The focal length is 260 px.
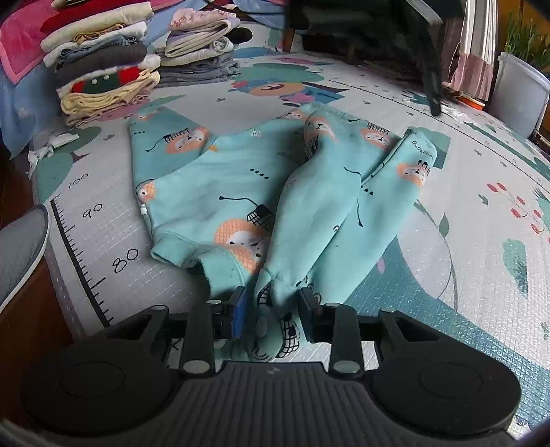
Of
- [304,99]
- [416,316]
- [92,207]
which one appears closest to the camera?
[416,316]

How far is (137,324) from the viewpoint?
0.075 m

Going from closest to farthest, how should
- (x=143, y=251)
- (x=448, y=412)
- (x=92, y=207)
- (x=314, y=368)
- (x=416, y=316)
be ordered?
1. (x=448, y=412)
2. (x=314, y=368)
3. (x=416, y=316)
4. (x=143, y=251)
5. (x=92, y=207)

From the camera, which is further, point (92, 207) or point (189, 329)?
point (92, 207)

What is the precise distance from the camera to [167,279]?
0.655 ft

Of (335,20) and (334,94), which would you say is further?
(334,94)

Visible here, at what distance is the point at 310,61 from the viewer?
89.3cm

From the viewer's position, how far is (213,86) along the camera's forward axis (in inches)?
23.16

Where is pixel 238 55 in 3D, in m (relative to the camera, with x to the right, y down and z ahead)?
(-0.160, -0.788, 0.932)

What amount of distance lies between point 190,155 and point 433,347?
34.3 centimetres

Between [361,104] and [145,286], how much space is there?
56.3cm

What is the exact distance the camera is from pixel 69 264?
0.202 meters

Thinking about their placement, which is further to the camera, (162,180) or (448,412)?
(162,180)

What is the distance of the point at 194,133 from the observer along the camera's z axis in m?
0.362

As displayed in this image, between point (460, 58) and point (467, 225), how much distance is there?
0.631m

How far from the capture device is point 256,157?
320mm

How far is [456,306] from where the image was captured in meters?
0.183

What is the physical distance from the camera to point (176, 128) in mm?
386

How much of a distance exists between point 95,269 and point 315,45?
1.511 metres

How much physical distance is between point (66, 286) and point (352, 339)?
25.4cm

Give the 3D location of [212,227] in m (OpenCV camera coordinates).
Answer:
(-0.057, -0.004, 0.232)

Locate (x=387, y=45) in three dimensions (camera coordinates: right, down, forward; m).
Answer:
(0.121, -0.201, 0.200)

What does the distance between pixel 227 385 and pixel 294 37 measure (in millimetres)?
1487
